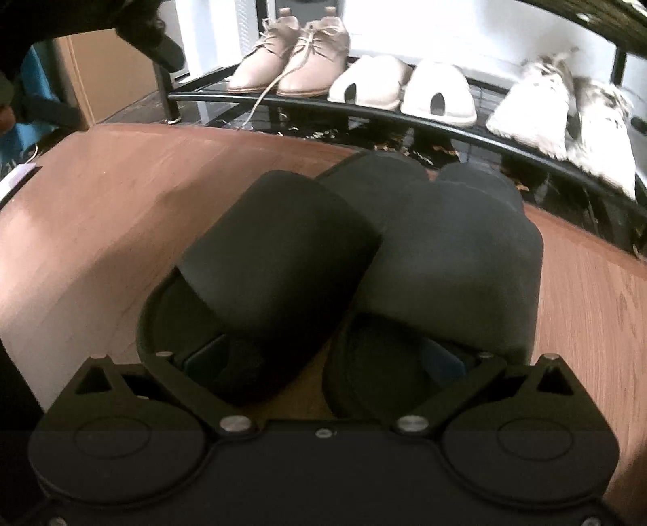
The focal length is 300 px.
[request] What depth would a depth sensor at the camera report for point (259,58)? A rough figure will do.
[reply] Around 360 mm
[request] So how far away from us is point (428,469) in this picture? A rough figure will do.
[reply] Around 42 mm
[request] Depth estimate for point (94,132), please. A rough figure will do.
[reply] Around 521 mm
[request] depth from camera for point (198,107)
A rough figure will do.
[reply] Around 495 mm
